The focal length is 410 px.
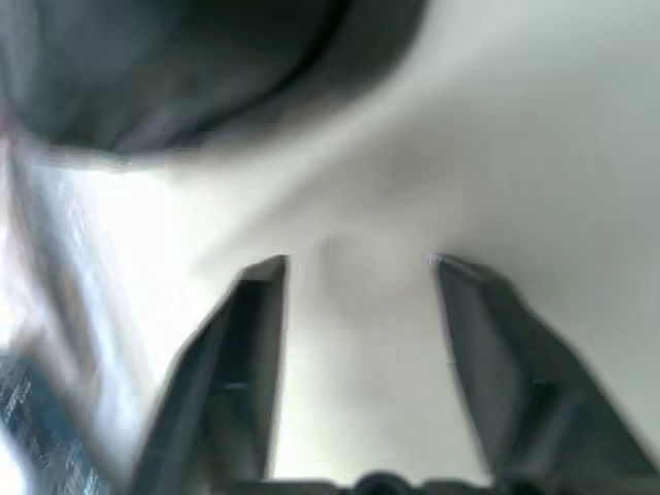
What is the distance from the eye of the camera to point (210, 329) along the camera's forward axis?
0.234 ft

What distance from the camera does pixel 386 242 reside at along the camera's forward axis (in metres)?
0.102

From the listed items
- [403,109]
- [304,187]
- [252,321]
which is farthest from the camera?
[304,187]

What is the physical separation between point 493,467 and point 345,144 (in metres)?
0.080

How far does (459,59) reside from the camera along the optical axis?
0.084 metres

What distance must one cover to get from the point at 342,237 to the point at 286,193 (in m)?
0.024

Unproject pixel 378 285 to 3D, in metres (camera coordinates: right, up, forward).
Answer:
(0.012, -0.010, 0.104)

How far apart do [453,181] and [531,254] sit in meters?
0.022

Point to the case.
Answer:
[206, 61]

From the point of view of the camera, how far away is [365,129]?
101mm

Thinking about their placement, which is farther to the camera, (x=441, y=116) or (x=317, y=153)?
(x=317, y=153)

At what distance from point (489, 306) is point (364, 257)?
0.037 meters

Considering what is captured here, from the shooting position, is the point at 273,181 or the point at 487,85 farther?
the point at 273,181

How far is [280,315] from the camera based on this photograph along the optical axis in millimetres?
102

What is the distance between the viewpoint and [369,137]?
10.0 centimetres

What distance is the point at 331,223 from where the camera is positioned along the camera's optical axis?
113 millimetres

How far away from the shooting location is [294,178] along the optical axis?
0.119 m

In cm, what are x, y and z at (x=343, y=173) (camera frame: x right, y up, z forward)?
(0.4, 2.0, 10.8)
